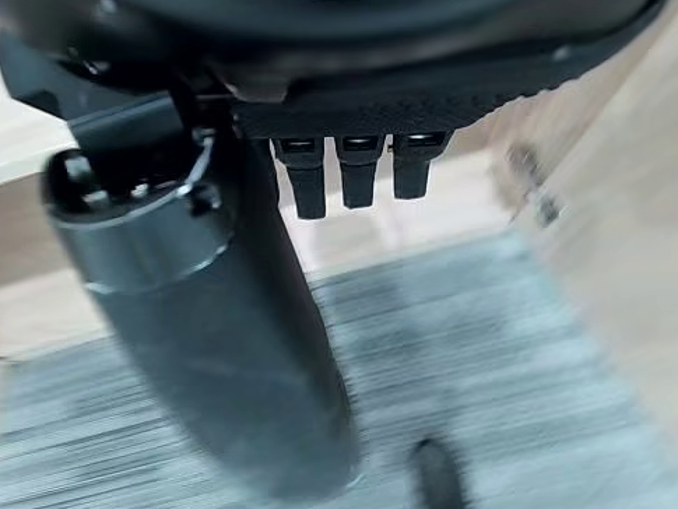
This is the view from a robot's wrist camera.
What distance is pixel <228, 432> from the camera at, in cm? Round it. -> 8
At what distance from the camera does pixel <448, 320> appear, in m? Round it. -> 0.64
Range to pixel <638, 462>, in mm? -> 558
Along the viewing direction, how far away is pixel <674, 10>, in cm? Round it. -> 24
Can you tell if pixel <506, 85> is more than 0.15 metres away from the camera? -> No.
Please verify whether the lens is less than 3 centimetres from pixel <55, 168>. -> No.
